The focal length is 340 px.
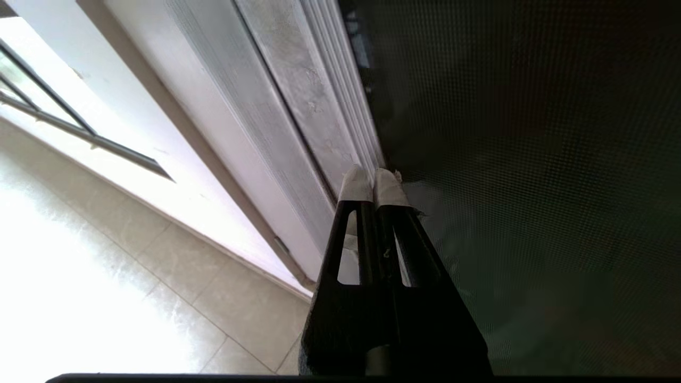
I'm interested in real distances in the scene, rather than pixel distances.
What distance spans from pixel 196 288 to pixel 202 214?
1.606ft

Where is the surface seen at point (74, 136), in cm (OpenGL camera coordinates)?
(-157.4, 33.5, -201.2)

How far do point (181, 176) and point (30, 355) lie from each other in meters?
1.438

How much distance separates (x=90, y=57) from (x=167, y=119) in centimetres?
21.5

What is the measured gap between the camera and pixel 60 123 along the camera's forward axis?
6.806 feet

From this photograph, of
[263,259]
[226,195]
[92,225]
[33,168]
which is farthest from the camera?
[33,168]

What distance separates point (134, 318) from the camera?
1.620m

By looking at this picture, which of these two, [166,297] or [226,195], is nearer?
[226,195]

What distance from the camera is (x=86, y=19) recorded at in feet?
2.038

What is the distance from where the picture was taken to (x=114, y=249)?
6.516 ft

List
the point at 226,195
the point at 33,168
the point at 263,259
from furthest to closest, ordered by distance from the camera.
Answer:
the point at 33,168 > the point at 263,259 > the point at 226,195

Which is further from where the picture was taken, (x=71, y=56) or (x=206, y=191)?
(x=206, y=191)

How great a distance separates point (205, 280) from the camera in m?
1.650

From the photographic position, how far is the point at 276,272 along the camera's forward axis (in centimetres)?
136.8

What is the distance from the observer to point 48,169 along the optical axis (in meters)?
2.886

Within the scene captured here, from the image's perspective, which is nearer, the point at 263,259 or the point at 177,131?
the point at 177,131

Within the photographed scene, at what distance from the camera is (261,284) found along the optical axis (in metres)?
1.536

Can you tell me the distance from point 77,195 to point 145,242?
994 millimetres

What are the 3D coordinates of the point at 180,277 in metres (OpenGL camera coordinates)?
(-0.799, -0.417, -1.701)

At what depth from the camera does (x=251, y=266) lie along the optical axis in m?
1.543

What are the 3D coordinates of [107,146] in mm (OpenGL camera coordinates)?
(-1165, 237, -1697)

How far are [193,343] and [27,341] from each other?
1008 mm

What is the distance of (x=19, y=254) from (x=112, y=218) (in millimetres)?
675
